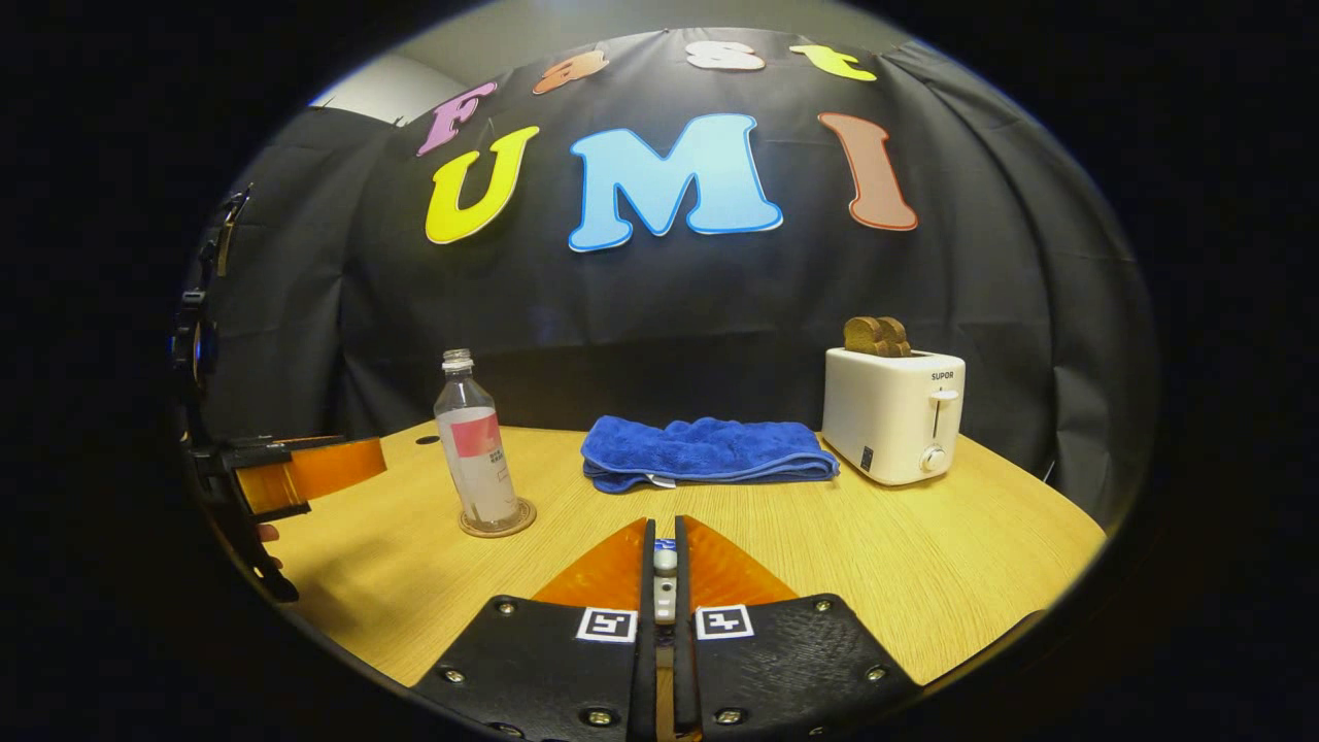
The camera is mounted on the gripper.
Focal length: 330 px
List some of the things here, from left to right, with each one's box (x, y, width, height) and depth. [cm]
- colorful letter sign: [425, 126, 115, 118], 55.3 cm
- clear plastic bottle: [434, 348, 85, 184], 25.0 cm
- colorful letter sign: [569, 113, 214, 138], 47.1 cm
- blue towel: [581, 415, 259, 78], 40.9 cm
- white toaster: [822, 347, 144, 138], 28.3 cm

